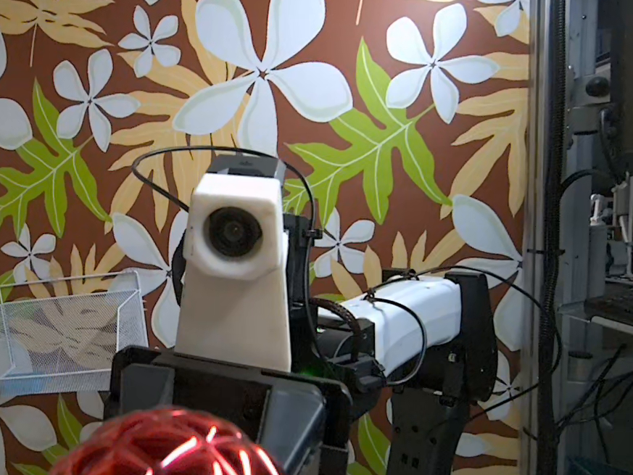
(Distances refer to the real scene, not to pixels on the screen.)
Input: Find the distance between the spot at 325,228 and the spot at 208,180.
Output: 0.585 m
Input: I want the one farther from the camera, the spot at 607,442 or the spot at 3,116.
Output: The spot at 607,442
Input: closer one? the spot at 261,455 / the spot at 325,228
Output: The spot at 261,455
Input: what is distance of the spot at 288,397 to the camera
Output: 0.182 m
Input: What's the z-distance of the spot at 208,180 from the camera?
Output: 0.185 m
